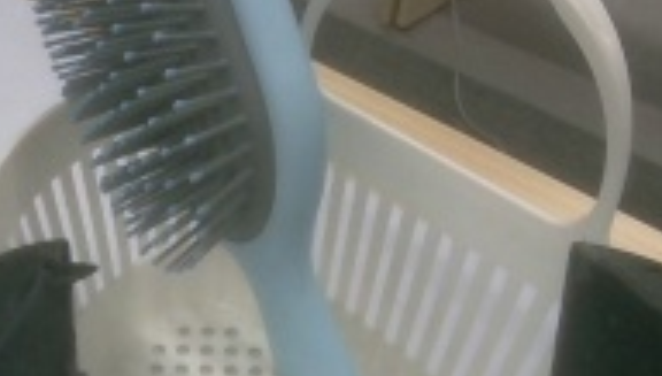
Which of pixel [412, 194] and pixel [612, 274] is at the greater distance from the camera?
Pixel [412, 194].
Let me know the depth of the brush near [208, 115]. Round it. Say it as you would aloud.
Fifteen centimetres.
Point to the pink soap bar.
Not in this picture.
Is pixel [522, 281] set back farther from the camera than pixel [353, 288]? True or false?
False.
